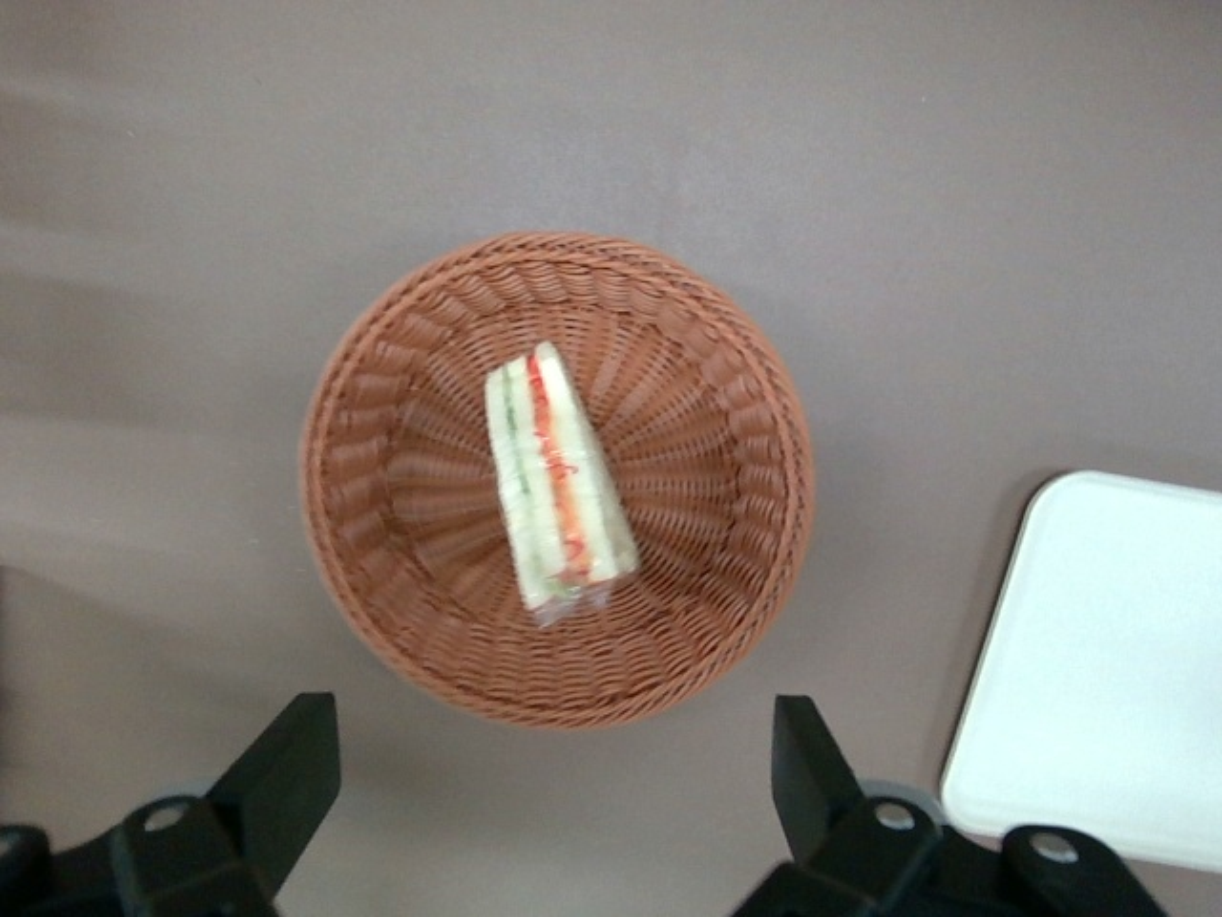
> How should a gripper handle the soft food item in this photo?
Gently, with a light grip.
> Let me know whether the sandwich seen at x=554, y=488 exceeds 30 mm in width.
Yes.
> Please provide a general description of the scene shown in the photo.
A round reddish-brown wicker basket holding a wrapped sandwich rests on a plain greyish surface. A pale, flat object with rounded corners is partly visible on the right. Two black gripper fingers extend into view from the bottom edge.
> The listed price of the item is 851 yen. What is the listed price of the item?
851 yen.
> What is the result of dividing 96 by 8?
Dividing 96 by 8 gives 12.
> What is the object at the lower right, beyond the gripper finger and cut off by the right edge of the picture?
A pale, flat, rounded-corner panel.
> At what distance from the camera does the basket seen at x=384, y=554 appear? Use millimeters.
462 mm.
